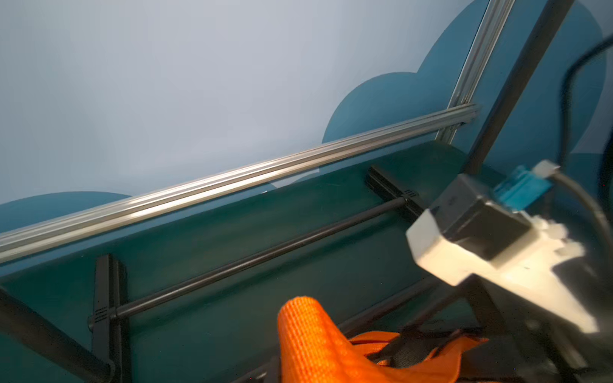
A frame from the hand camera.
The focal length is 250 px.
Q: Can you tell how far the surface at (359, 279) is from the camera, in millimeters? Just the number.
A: 405
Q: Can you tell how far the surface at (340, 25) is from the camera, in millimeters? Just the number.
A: 480
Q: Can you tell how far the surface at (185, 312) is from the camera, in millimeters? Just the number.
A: 342
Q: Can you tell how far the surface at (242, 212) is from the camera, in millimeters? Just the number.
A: 495
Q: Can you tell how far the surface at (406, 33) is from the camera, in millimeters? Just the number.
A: 563
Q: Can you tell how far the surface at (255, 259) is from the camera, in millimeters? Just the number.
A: 391
